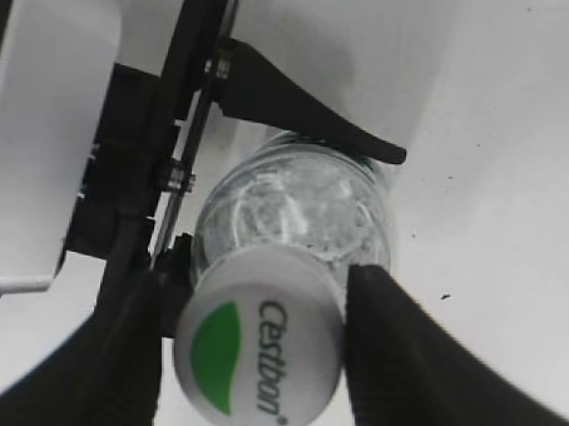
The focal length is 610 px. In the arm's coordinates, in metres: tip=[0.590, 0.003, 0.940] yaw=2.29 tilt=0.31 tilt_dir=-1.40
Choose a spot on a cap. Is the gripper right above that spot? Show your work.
Cap: at (257, 360)
Going straight down, the gripper lands at: (254, 312)
Offset right in the picture ≈ 0.004 m
Offset up in the picture ≈ -0.002 m
Picture right, in the arm's axes = (cos(yaw), sin(yaw)) = (cos(2.29), sin(2.29)) = (-0.659, 0.752)
Picture up, in the arm's axes = (-sin(yaw), cos(yaw)) = (-0.752, -0.659)
Move = offset right × picture right + offset up × picture up = 0.004 × (-0.659, 0.752) + (-0.002) × (-0.752, -0.659) = (-0.001, 0.004) m
New position = tip + move = (0.590, 0.003) + (-0.001, 0.004) = (0.589, 0.007) m
Distance to move = √((-0.001)² + 0.004²) = 0.004 m
Lined up (within 0.02 m)? 0.004 < 0.02, so yes
